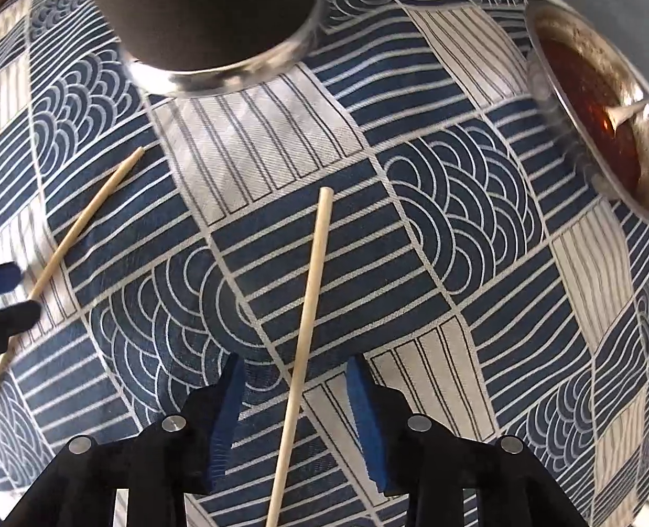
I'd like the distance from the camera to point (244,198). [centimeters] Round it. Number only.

13

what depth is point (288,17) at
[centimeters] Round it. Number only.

11

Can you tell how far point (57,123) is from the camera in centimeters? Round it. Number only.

12

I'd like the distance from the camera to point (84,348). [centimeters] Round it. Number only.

11

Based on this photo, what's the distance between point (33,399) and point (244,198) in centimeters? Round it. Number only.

16

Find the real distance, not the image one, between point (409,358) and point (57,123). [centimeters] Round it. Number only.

22

